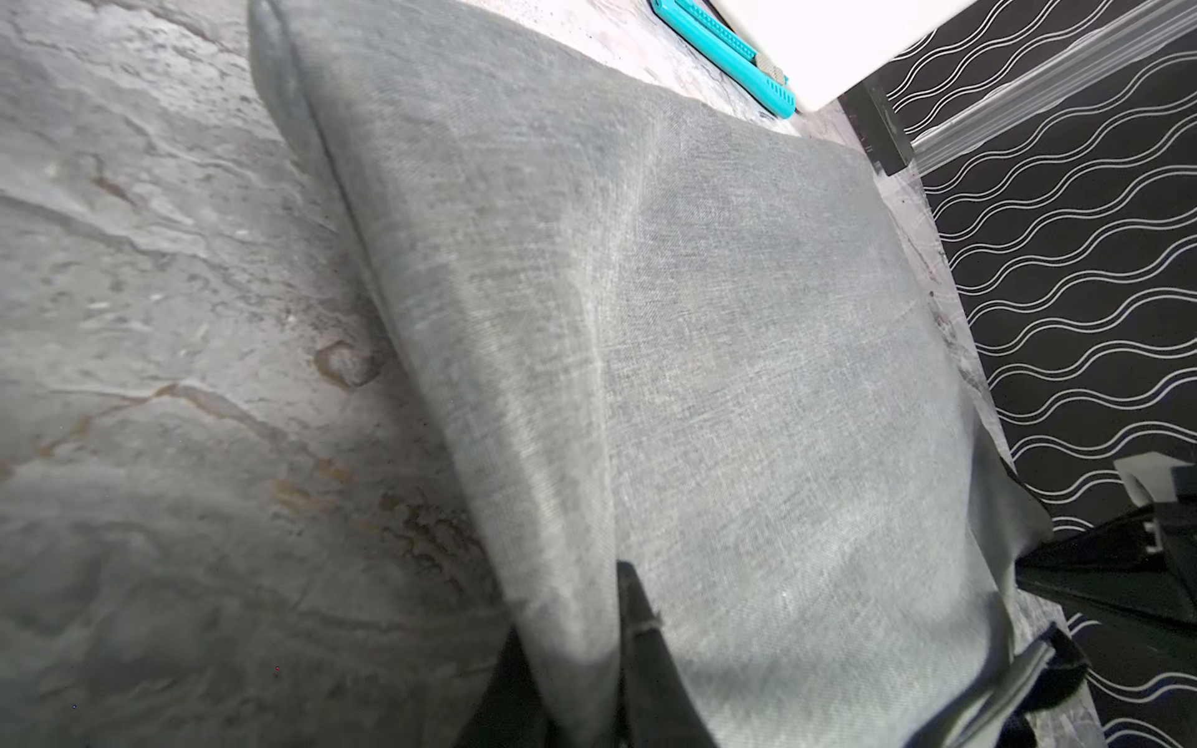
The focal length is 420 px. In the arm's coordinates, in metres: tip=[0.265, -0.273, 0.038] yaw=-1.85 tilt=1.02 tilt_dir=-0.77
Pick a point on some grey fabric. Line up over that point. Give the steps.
Grey fabric: pixel (650, 300)
Going straight down, the gripper lands at: (531, 588)
Gap right in the image ≈ 0.010 m
Gap up in the image ≈ 0.070 m
Image right, in the arm's axes = (cos(yaw), sin(yaw)) = (cos(-1.85), sin(-1.85)) = (-0.276, -0.961)
Image up, in the arm's axes = (-sin(yaw), cos(yaw)) = (0.961, -0.276)
Move = gap right × image right + gap up × image up = 0.010 × (-0.276, -0.961) + 0.070 × (0.961, -0.276) = (0.065, -0.029) m
New position = tip + move = (0.265, -0.273) + (0.065, -0.029) = (0.330, -0.302) m
Length of the move = √(0.065² + (-0.029)²) = 0.071 m
Lined up to begin with (within 0.02 m)? 0.071 ≥ 0.02, so no
